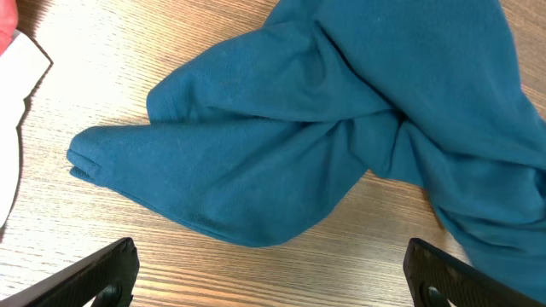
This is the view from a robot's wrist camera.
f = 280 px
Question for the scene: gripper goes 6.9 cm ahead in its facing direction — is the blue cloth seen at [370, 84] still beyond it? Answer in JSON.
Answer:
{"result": true}
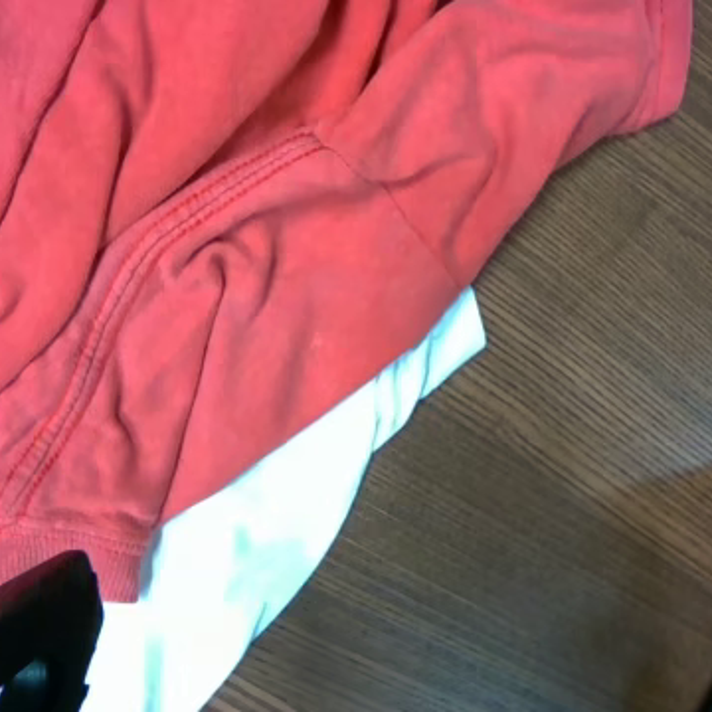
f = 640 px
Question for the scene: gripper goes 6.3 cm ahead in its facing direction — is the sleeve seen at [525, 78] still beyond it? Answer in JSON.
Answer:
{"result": true}
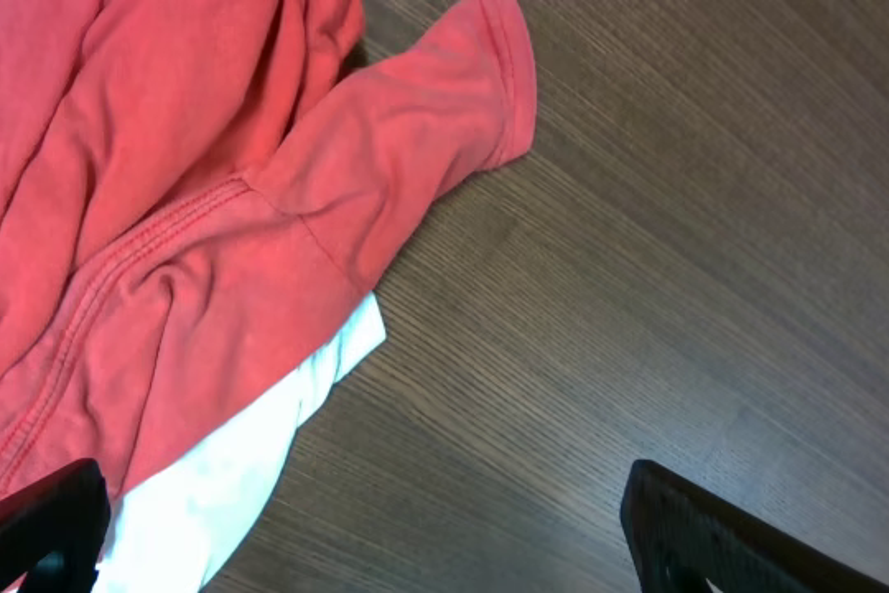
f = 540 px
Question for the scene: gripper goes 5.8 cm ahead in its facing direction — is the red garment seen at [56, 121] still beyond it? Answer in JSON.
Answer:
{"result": true}
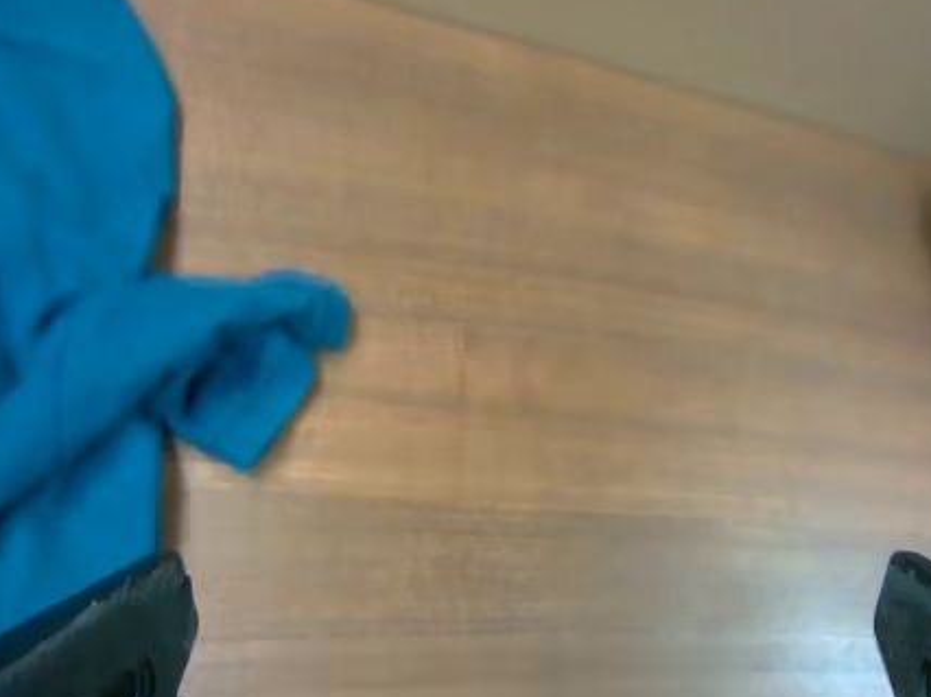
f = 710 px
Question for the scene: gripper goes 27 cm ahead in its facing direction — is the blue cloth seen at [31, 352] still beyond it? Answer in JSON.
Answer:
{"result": false}
